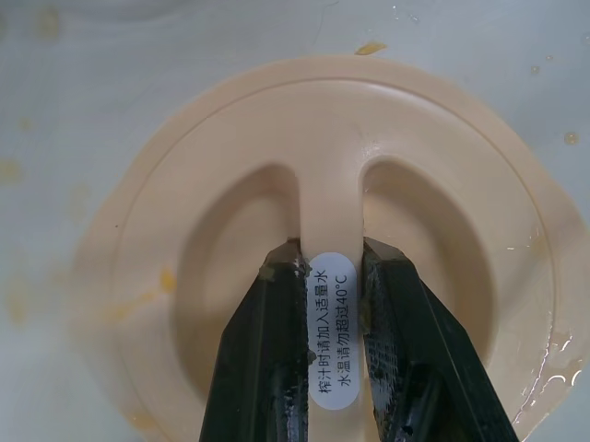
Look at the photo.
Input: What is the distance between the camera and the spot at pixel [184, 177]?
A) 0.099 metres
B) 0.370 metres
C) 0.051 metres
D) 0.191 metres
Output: A
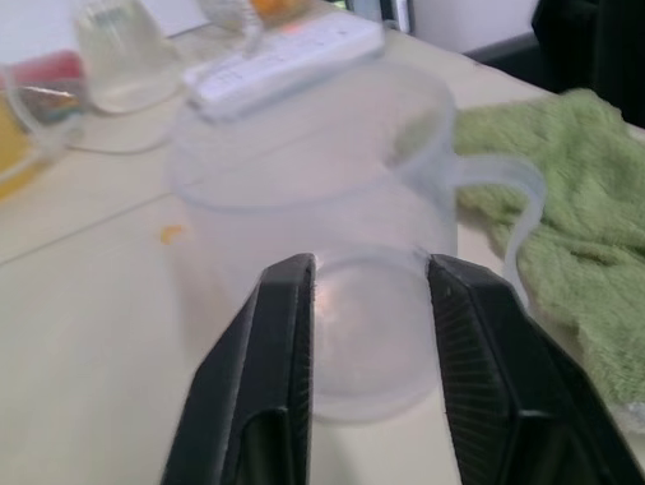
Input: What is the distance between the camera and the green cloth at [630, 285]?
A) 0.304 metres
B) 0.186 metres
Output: B
